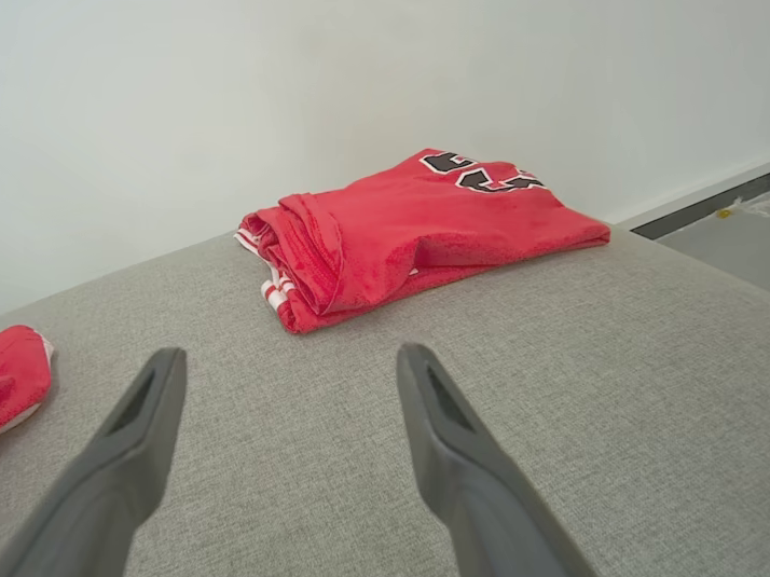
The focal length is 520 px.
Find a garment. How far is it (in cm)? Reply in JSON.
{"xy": [445, 217], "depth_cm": 31.6}
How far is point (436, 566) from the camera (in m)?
0.18
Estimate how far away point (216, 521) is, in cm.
21.3
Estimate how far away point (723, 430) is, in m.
0.20
